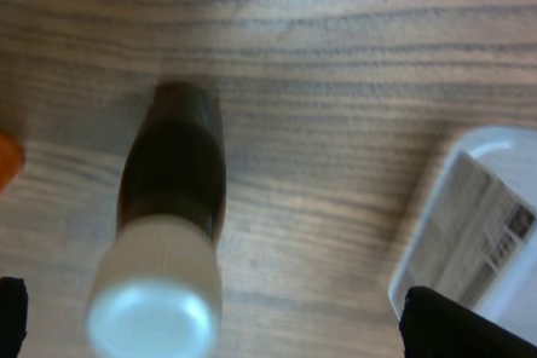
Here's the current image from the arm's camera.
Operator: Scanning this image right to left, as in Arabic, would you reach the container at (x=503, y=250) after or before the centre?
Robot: before
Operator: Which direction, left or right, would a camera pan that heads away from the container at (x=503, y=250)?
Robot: left
